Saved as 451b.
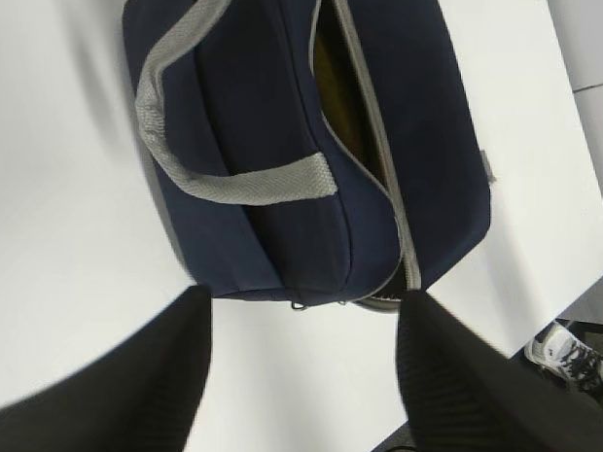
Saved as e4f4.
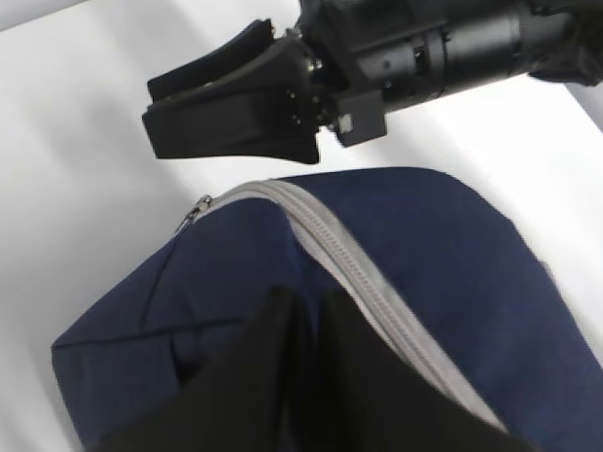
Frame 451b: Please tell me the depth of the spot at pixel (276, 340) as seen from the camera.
42.1 cm
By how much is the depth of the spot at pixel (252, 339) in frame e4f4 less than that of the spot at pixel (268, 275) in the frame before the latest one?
20.8 cm
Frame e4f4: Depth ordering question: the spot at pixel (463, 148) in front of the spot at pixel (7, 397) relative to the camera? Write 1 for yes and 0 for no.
0
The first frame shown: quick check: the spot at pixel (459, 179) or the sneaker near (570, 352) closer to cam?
The spot at pixel (459, 179)
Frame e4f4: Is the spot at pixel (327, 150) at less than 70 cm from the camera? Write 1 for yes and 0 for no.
1
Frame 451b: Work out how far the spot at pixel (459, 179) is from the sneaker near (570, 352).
98.3 cm
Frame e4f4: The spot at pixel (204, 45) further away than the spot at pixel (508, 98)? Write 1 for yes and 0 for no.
0
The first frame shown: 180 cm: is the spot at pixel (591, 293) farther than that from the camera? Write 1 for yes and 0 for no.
0
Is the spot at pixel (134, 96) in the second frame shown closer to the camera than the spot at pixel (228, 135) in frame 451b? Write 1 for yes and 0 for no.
0
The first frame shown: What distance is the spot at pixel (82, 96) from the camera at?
34.8 cm
